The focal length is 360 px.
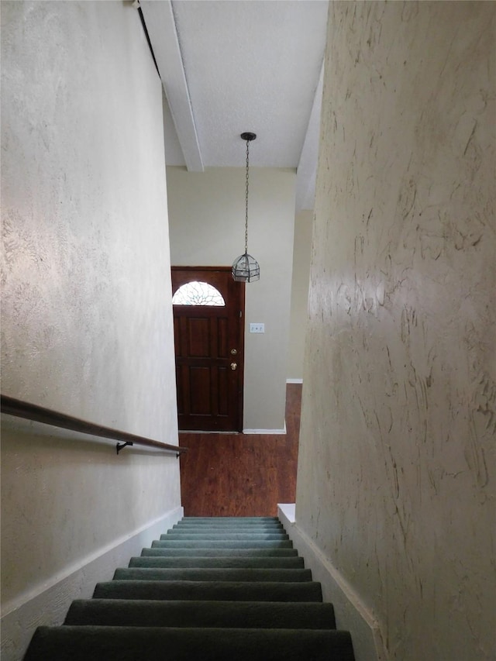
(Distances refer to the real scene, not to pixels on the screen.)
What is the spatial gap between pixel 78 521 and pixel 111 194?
1.27 metres

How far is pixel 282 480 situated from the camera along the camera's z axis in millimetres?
3822

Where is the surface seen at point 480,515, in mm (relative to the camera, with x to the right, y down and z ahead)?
(318, 254, 491)

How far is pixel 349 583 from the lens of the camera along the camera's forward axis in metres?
1.05

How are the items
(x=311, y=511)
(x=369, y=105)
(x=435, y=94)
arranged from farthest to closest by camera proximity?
(x=311, y=511) → (x=369, y=105) → (x=435, y=94)

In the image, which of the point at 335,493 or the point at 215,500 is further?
the point at 215,500

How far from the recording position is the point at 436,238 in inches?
24.0

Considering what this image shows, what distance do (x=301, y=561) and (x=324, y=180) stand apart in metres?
1.72

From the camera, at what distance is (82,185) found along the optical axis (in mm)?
1236

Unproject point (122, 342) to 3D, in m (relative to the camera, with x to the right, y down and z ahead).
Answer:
(-0.59, 0.05, 1.70)

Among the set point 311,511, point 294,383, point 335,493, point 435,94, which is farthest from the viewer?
point 294,383

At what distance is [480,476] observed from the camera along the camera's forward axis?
1.61 ft

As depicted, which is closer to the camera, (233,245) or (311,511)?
(311,511)

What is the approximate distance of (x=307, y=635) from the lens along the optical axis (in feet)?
3.17

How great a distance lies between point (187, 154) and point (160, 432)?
278 centimetres

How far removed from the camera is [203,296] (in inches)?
177

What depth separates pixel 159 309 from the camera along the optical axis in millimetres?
2434

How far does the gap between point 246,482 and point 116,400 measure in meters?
2.60

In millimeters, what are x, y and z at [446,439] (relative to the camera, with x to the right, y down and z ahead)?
(318, 175, 573)

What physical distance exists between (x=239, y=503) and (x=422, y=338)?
10.8 feet

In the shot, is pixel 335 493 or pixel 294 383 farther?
pixel 294 383

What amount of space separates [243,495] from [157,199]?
2857mm

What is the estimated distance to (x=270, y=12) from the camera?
198cm
